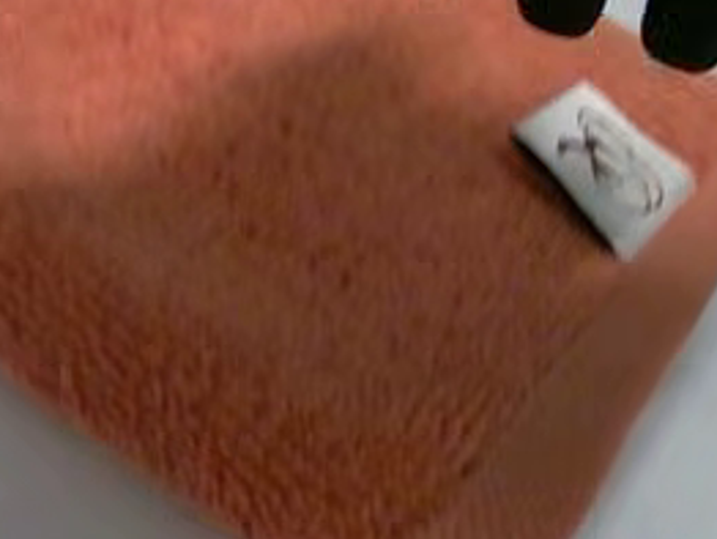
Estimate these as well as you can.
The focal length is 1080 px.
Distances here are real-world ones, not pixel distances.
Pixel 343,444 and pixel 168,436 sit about 2.6 cm from each other.
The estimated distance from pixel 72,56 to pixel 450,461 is 9.5 cm.
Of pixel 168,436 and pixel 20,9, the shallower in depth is pixel 168,436.
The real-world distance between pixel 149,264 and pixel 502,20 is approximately 13.2 cm.
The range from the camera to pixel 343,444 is 15.6 cm.
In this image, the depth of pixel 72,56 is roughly 18.9 cm.
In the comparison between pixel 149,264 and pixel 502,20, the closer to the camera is pixel 149,264.
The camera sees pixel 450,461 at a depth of 16.2 cm.
